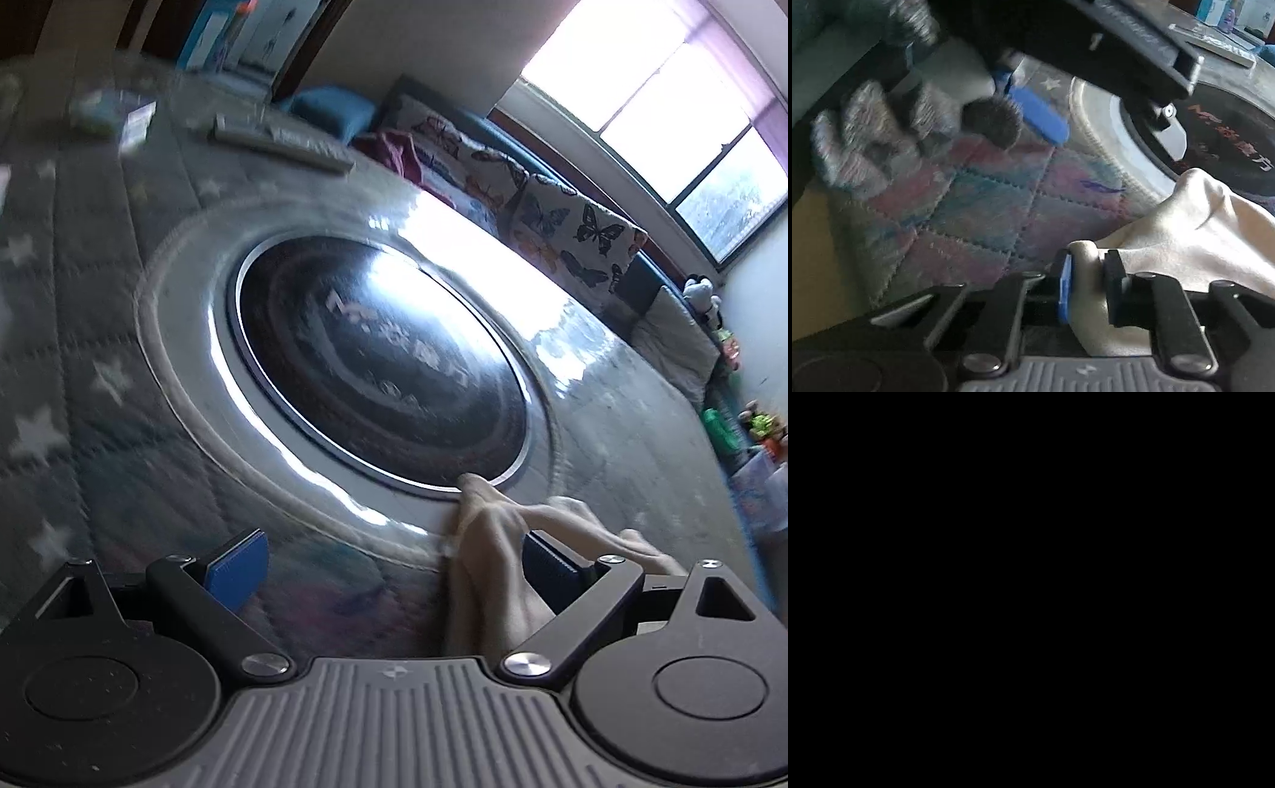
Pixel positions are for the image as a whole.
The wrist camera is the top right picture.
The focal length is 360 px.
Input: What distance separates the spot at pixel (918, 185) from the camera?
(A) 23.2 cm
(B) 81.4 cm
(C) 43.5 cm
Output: A
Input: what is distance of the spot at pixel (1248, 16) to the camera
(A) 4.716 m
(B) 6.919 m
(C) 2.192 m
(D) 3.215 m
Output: D
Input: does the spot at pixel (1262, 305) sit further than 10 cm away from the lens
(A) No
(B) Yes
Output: A
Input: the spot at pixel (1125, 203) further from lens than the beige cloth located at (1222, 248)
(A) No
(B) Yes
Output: B
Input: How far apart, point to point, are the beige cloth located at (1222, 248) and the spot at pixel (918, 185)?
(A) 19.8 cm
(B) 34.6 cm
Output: A
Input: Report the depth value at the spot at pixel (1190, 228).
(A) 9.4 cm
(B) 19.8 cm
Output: B
